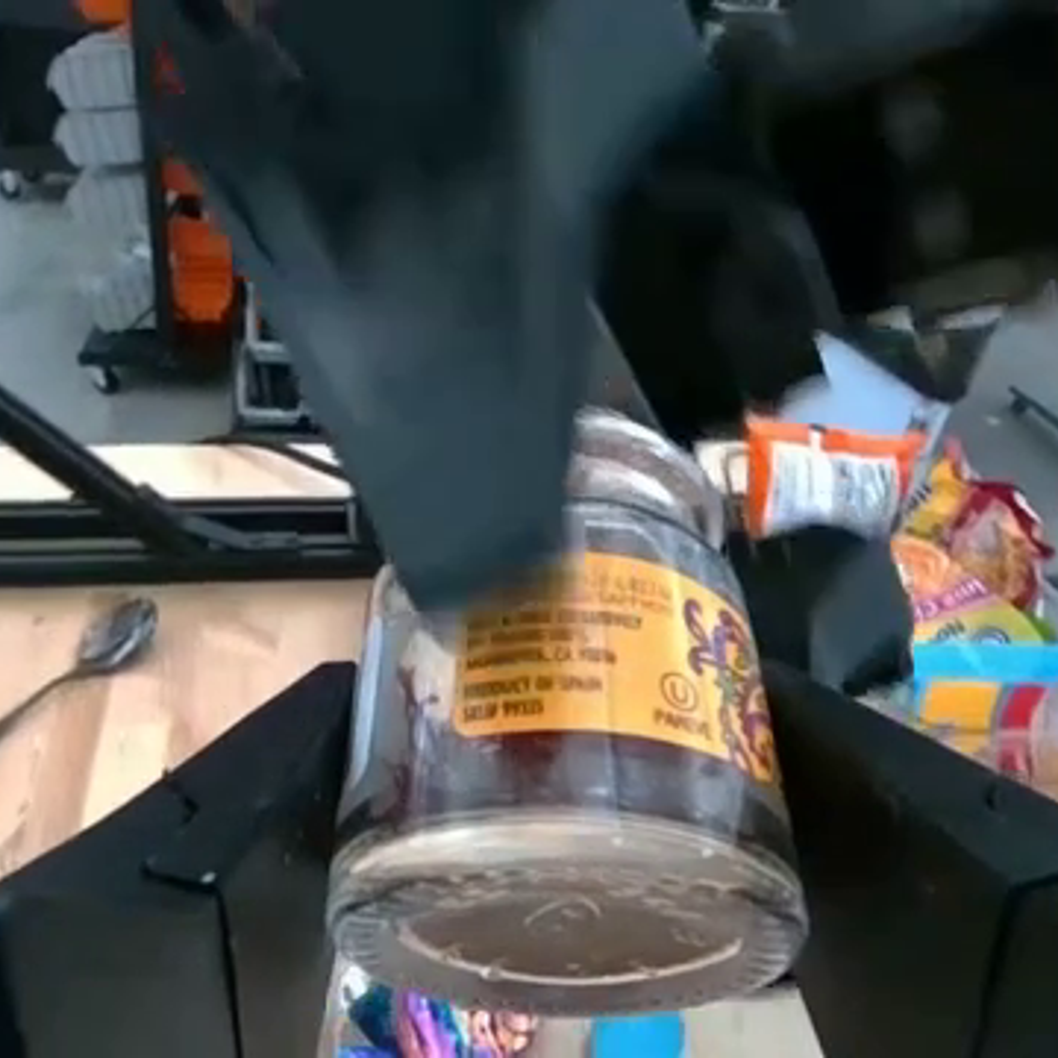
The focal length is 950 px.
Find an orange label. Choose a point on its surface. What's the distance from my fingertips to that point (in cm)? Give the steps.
Where the fingertips would meet: pixel (540, 696), depth ~ 10.9 cm
Orange label: pixel (609, 650), depth ~ 7.8 cm
Forward = object depth - fingertip depth = 7.8 - 10.9 = -3.1 cm
Right of the fingertips ~ 0.3 cm
Down from the fingertips ~ -0.9 cm
Straight-line distance = sqrt(forward**2 + right**2 + down**2) = sqrt((-3.1)**2 + 0.3**2 + (-0.9)**2) = 3.2 cm
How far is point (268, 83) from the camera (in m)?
0.11
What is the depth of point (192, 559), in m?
0.61
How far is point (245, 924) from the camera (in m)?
0.06
